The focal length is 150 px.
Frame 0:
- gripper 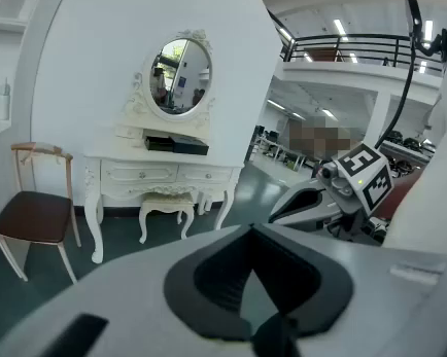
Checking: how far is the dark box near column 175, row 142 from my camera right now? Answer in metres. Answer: 1.04 metres.
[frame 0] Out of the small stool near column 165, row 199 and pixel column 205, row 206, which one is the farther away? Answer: Pixel column 205, row 206.
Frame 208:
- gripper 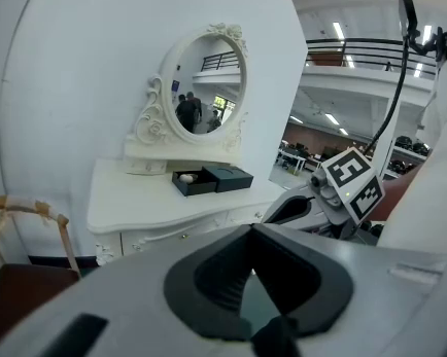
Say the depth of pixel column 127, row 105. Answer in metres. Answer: 0.67 metres.
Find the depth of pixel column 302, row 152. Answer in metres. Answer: 5.93 metres.
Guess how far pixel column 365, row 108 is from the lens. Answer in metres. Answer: 2.95 metres.
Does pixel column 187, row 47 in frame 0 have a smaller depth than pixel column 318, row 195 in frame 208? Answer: No.
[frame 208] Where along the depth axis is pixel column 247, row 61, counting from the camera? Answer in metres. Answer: 0.89 metres.
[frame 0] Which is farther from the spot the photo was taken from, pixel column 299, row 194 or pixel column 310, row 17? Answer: Pixel column 310, row 17.
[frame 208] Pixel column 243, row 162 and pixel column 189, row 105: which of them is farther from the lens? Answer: Pixel column 243, row 162.
